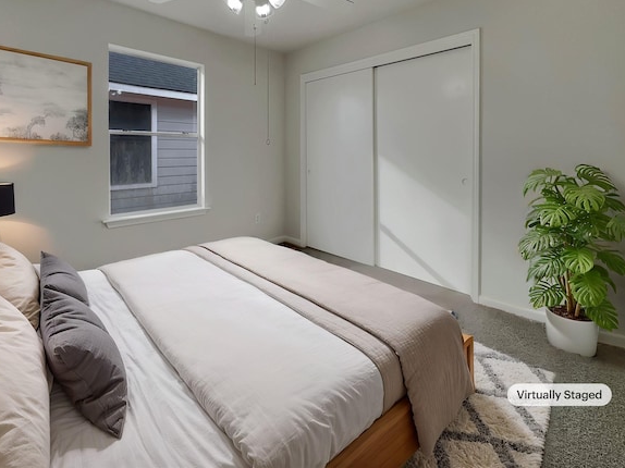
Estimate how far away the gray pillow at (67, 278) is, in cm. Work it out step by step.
Edges: (41, 252), (88, 304)
Physical span ~ 31.7 cm
Span in pixels = sqrt((88 - 41)**2 + (304 - 252)**2) = 70 px
Focal length ~ 350 px
Distance from the camera = focal length * physical span / span in pixels = 350 * 31.7 / 70 = 158.5 cm
